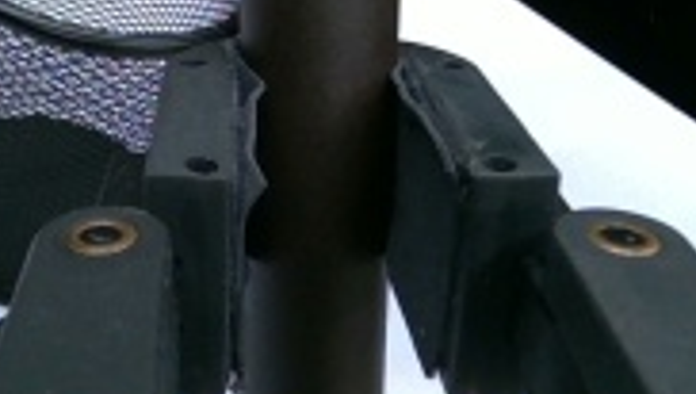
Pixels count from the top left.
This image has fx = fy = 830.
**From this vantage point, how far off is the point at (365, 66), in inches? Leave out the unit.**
3.4

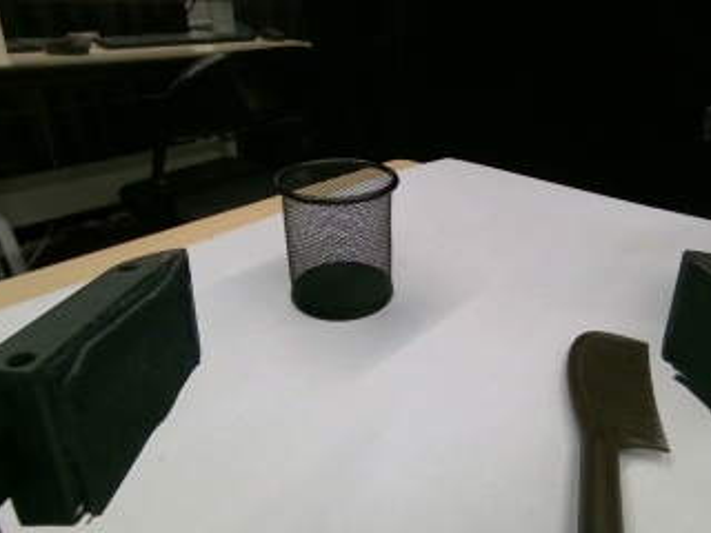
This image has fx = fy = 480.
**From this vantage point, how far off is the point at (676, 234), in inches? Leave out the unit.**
18.6

